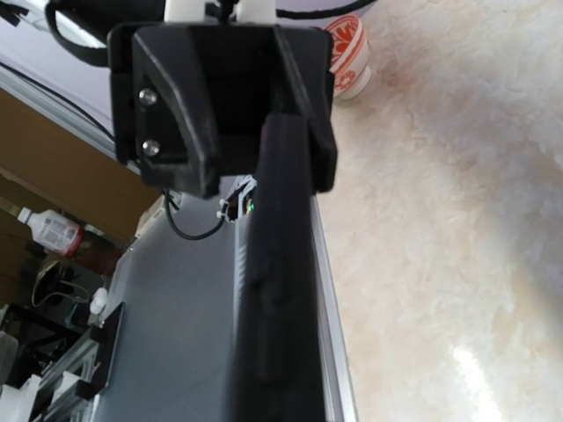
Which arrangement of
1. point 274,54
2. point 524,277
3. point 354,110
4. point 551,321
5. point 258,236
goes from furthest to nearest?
1. point 354,110
2. point 524,277
3. point 551,321
4. point 274,54
5. point 258,236

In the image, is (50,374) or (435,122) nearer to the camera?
(435,122)

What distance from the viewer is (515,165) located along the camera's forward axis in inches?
10.95

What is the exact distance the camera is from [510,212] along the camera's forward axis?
26.5cm

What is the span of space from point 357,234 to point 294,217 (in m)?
0.296

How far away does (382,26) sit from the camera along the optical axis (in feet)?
1.783

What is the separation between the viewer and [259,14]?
0.192 metres

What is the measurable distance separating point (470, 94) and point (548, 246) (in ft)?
0.548

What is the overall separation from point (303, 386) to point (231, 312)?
41.7 centimetres

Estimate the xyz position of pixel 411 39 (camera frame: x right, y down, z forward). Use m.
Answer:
(0.150, -0.192, 0.472)

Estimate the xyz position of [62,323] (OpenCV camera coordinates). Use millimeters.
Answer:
(-1767, 929, 3432)

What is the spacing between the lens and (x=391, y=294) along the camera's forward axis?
0.309 m

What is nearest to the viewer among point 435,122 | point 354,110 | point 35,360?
point 435,122

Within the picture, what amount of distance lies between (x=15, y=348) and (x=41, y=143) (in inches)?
65.75

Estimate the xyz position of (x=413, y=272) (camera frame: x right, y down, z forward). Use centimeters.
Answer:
(9.5, 4.3, 30.4)

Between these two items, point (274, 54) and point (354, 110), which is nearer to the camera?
point (274, 54)

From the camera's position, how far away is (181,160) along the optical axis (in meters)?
0.175

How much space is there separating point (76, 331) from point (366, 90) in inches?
138.36

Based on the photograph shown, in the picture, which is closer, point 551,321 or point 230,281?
point 551,321

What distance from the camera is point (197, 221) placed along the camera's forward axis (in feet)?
2.221

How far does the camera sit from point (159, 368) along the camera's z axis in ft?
1.715

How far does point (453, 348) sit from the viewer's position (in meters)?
0.248

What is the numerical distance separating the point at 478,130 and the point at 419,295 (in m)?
0.136
